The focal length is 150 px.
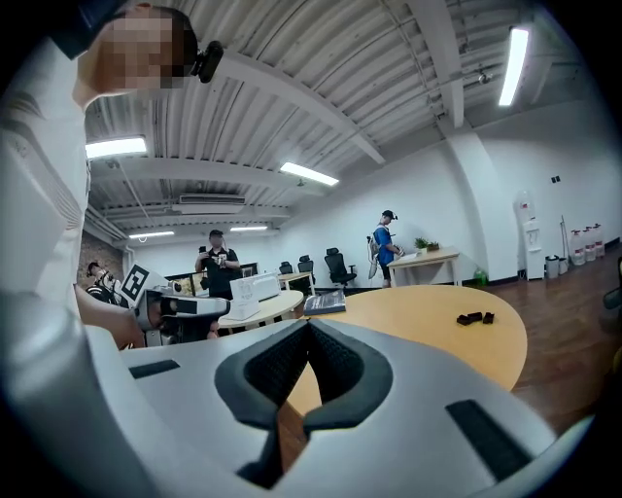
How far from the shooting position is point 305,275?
3.424 metres

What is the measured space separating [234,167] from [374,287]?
376.4 cm

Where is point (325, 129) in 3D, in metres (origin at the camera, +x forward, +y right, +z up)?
(1.968, 0.253, 1.857)

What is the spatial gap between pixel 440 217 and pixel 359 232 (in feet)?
5.715

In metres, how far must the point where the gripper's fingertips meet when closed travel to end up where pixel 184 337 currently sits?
0.239

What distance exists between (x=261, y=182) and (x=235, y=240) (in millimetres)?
2968

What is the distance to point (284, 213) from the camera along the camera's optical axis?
4826 mm

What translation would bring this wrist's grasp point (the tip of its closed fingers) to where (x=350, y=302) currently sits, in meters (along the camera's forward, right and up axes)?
(0.791, 0.274, -0.315)

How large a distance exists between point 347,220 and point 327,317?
3.092 meters

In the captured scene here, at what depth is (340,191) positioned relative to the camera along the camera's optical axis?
355.8 cm

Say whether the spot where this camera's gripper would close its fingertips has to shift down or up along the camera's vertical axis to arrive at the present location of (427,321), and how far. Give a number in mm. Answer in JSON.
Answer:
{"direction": "down", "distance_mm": 239}

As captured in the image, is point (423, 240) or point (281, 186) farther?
point (281, 186)

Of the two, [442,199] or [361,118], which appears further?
[442,199]

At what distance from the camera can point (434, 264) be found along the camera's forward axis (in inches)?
87.32

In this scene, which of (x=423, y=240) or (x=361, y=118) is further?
(x=423, y=240)

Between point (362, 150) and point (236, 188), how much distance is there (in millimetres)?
2870

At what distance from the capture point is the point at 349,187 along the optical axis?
3363 millimetres

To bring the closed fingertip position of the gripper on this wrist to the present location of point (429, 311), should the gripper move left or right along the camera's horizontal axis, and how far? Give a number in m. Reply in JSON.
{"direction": "right", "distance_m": 0.528}

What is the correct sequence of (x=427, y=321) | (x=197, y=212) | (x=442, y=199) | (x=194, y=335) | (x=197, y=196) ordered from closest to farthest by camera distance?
1. (x=194, y=335)
2. (x=427, y=321)
3. (x=442, y=199)
4. (x=197, y=196)
5. (x=197, y=212)

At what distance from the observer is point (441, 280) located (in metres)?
2.133

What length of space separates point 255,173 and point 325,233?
2.383 m

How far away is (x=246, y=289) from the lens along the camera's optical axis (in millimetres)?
1298

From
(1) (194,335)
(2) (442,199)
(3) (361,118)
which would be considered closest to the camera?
(1) (194,335)

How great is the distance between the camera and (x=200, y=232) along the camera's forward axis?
162.00 inches

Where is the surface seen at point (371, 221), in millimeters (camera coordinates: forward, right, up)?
(3091, 1392, 558)

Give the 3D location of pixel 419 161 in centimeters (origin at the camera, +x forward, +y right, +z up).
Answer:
(216.3, 208.8, 160.1)

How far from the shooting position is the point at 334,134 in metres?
2.098
